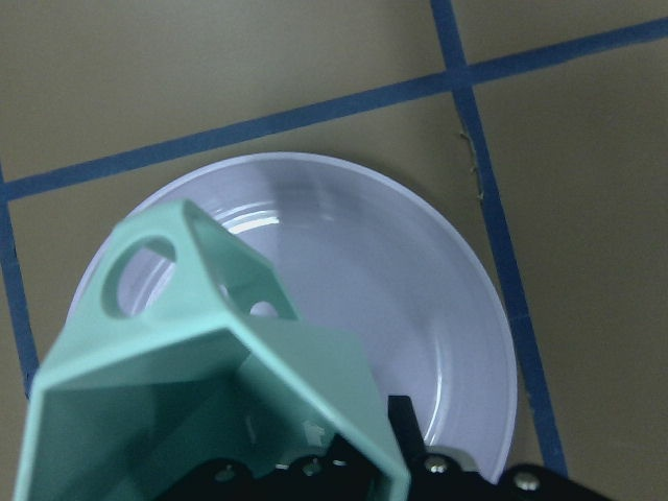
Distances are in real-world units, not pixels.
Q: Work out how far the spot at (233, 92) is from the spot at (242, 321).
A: 0.166m
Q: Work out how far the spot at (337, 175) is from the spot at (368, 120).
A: 0.041m
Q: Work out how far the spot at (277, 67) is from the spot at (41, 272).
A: 0.158m
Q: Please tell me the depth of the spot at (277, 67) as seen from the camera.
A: 0.238m
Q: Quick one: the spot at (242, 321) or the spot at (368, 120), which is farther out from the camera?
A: the spot at (368, 120)
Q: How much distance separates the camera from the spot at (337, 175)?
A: 0.212m
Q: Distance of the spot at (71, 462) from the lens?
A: 0.113m
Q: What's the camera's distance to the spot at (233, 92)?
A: 0.240m
